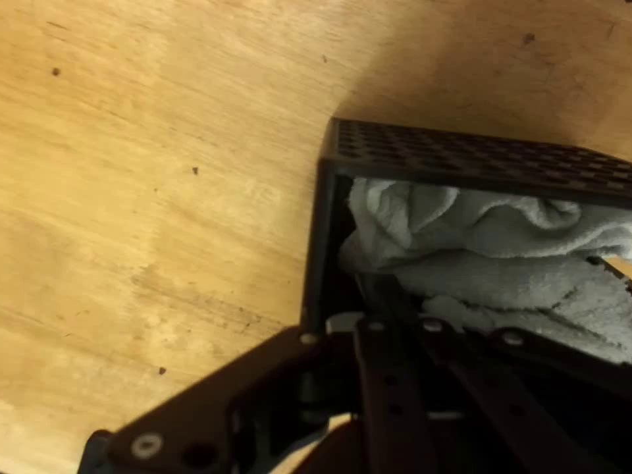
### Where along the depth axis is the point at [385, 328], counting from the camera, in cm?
12.7 centimetres

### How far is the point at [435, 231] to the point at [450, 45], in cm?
11.3 centimetres

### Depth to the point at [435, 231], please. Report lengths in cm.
19.1 centimetres

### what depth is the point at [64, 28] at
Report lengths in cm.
25.6 centimetres

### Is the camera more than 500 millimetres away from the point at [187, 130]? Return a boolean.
false

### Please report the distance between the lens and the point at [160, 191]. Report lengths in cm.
28.4 centimetres

